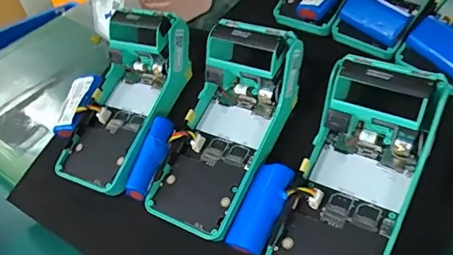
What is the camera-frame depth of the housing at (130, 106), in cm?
38.8
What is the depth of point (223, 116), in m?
0.32
